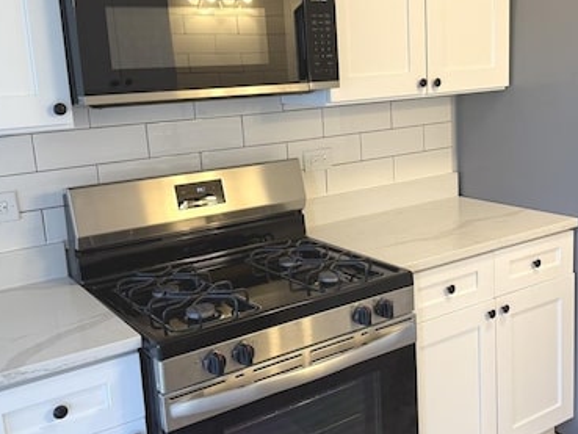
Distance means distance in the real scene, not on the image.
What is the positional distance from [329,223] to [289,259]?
509 mm

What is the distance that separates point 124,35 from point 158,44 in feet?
0.30

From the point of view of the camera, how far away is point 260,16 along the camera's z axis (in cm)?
202

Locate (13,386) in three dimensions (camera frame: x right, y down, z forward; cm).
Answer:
(-58, 36, 158)

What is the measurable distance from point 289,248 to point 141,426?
772 mm

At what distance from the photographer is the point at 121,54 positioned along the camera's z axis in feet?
6.04

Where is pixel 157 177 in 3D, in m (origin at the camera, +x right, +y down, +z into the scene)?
(-0.39, -0.12, 2.18)

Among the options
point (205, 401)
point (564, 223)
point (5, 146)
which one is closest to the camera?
point (205, 401)

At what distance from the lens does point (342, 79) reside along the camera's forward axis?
88.8 inches

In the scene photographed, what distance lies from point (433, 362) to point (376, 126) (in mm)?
963

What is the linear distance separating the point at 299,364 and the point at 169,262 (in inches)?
23.1

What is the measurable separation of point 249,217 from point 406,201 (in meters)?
0.79

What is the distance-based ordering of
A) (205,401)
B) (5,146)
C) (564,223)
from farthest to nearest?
1. (564,223)
2. (5,146)
3. (205,401)

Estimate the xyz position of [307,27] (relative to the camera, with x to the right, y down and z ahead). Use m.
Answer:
(0.06, -0.56, 2.08)

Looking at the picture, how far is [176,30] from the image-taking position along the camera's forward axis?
1.90 m

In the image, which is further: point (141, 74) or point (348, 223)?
point (348, 223)

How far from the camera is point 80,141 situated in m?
2.17

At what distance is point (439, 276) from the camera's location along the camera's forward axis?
219 centimetres

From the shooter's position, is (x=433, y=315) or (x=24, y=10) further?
(x=433, y=315)

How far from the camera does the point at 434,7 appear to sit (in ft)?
7.89

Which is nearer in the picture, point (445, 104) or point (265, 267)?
point (265, 267)

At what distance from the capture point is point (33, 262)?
2.15 metres

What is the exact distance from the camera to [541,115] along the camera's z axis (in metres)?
2.55
